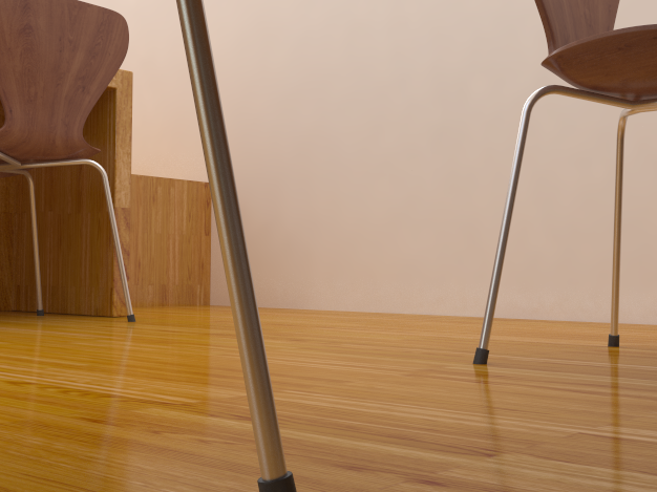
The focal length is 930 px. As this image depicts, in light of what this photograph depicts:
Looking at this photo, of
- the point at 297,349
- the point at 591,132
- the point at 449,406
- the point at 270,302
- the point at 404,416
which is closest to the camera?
the point at 404,416

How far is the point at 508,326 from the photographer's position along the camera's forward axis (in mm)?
2027

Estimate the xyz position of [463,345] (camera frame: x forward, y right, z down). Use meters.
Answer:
(1.48, 0.21, 0.16)

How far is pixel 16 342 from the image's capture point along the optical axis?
1446mm

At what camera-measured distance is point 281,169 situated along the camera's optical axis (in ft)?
9.69

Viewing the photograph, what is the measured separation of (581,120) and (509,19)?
1.15 ft

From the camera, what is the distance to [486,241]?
97.0 inches

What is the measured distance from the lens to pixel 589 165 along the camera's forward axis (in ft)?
7.50

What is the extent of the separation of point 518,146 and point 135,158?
244 centimetres

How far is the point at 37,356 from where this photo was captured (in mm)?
1220

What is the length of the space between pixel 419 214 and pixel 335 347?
4.09ft

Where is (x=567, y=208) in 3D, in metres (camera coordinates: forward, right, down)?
(2.32, 0.59, -0.09)

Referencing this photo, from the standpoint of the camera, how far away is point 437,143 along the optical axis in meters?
2.57

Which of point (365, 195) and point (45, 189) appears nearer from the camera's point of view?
point (45, 189)

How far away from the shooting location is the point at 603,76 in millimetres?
1159

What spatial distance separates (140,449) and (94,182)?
1.81 m

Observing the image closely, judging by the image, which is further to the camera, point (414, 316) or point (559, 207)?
point (414, 316)

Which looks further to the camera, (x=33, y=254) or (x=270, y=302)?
(x=270, y=302)

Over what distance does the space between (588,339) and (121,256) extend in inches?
40.2

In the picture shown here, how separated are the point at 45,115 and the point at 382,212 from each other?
107 centimetres

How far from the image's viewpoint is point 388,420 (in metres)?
0.72

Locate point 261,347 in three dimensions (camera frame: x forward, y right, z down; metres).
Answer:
(0.42, -0.03, 0.05)

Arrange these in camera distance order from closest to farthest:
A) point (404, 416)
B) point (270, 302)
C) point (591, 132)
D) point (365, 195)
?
point (404, 416) → point (591, 132) → point (365, 195) → point (270, 302)
